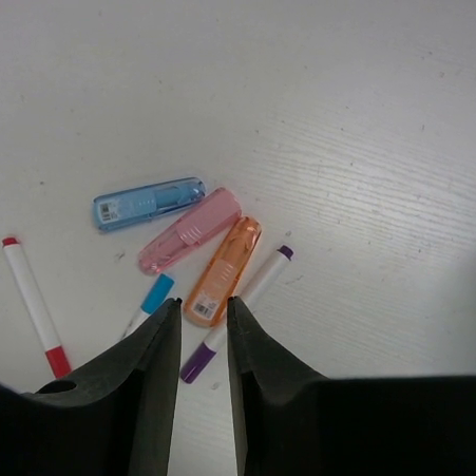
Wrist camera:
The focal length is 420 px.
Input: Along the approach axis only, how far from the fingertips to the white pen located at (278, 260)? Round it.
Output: 11 centimetres.
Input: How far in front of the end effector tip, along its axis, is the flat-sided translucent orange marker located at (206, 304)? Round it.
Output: 8 centimetres.
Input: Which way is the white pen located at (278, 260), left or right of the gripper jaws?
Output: Right.
